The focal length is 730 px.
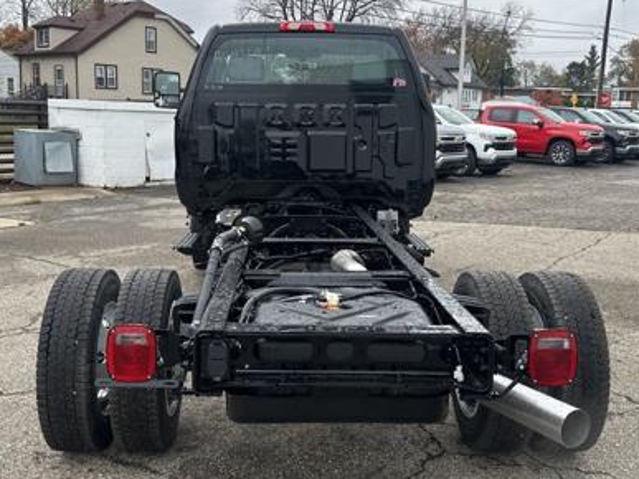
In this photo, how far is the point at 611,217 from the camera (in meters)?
11.9

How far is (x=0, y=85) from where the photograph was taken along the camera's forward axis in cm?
5694

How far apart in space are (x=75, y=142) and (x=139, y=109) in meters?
1.37

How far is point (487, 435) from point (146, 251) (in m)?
5.63

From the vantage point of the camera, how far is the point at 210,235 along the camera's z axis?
196 inches

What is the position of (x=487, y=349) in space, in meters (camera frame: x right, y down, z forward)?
(0.59, 0.38, 2.59)

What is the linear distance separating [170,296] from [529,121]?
20750mm

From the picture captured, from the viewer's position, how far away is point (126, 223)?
10117mm

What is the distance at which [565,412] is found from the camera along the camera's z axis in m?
2.34

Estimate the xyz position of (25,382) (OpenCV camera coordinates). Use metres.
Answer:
(-1.72, 0.84, 4.27)

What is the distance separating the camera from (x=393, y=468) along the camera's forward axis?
337 centimetres

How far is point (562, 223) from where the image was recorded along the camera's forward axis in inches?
433

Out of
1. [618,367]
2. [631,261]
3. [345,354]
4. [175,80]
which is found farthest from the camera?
[631,261]

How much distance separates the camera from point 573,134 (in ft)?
70.3

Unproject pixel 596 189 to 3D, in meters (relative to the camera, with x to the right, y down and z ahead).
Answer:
(6.09, -1.11, 16.28)

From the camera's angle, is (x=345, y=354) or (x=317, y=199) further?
(x=317, y=199)

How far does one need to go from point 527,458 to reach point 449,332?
1.27 m

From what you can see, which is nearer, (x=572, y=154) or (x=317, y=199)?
(x=317, y=199)

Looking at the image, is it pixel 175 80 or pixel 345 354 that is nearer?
pixel 345 354

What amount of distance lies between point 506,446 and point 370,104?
256 cm

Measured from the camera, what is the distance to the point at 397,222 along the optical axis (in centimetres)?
494

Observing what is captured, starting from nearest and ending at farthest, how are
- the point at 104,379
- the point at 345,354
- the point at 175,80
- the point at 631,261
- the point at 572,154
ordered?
the point at 345,354 → the point at 104,379 → the point at 175,80 → the point at 631,261 → the point at 572,154

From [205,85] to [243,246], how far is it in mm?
1714
